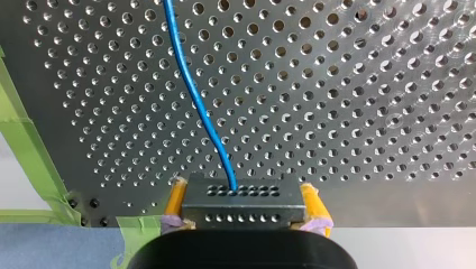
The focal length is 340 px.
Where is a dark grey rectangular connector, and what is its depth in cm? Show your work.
Position in the image: (265, 205)
Edges: (184, 201), (302, 201)
Size in the image = 302 - 184 = 118 px
Physical size ~ 3.9 cm
Depth = focal length * physical size / size in the image = 340 * 3.9 / 118 = 11.2 cm
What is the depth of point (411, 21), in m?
0.247
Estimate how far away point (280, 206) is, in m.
0.109
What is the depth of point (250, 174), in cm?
34.7
